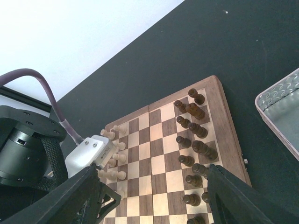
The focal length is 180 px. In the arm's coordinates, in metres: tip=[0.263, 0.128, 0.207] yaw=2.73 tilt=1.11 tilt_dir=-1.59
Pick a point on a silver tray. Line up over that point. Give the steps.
Silver tray: pixel (280, 117)
Going straight down, the gripper lands at: (249, 200)
Offset right in the image ≈ 0.063 m
Offset up in the image ≈ 0.096 m
Image right, in the arm's axes = (cos(yaw), sin(yaw)) = (cos(2.73), sin(2.73)) = (-0.916, 0.400)
Image up, in the arm's axes = (-sin(yaw), cos(yaw)) = (-0.400, -0.916)
Move = offset right × image right + offset up × image up = 0.063 × (-0.916, 0.400) + 0.096 × (-0.400, -0.916) = (-0.096, -0.063) m
Target = tip + move = (0.263, 0.128) + (-0.096, -0.063) = (0.167, 0.065) m
Length of the move = √((-0.096)² + (-0.063)²) = 0.115 m
Lined up before moving (within 0.02 m)? 0.115 ≥ 0.02, so no
